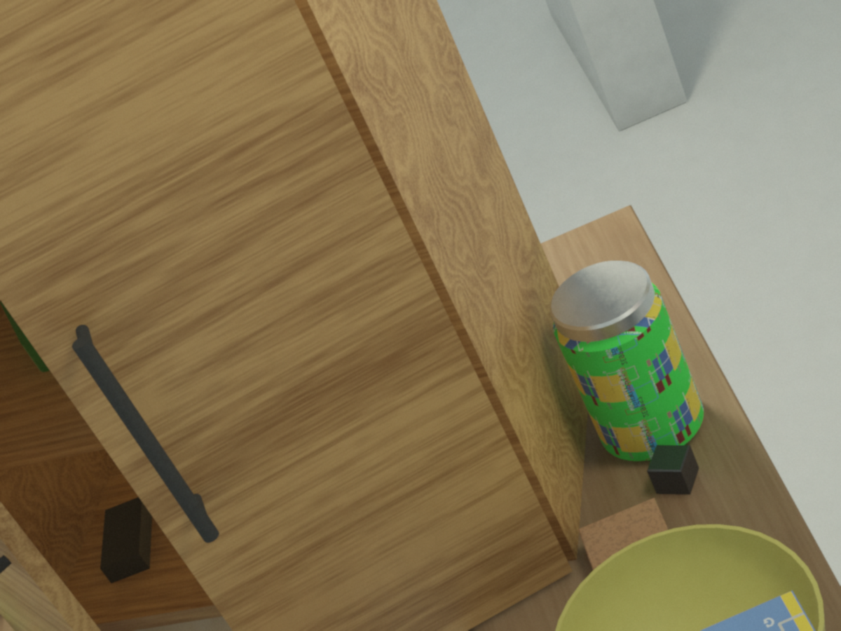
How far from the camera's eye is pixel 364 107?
91.2 centimetres

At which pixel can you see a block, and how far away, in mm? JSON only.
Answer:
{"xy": [126, 540], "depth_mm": 1300}

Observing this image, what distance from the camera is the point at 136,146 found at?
860 mm

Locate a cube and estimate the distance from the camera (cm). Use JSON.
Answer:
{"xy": [673, 470], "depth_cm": 112.8}

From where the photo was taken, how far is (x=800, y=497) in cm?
237.2

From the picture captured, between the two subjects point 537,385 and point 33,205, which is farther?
point 537,385

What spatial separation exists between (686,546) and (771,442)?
4.894 feet

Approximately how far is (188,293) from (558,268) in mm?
575

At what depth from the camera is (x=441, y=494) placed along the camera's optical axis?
3.440ft

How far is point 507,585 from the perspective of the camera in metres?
1.11

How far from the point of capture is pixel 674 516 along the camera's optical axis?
3.705 feet

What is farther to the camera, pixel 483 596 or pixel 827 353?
pixel 827 353

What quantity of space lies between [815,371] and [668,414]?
1.50 meters

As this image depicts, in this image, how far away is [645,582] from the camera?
105.1cm

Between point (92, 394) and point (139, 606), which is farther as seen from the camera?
point (139, 606)

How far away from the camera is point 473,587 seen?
43.23 inches

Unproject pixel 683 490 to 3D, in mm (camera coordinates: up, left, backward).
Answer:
(-130, -195, -1138)

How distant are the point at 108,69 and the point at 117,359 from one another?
0.18 metres

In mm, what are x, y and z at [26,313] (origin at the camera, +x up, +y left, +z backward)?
(1, 228, -887)
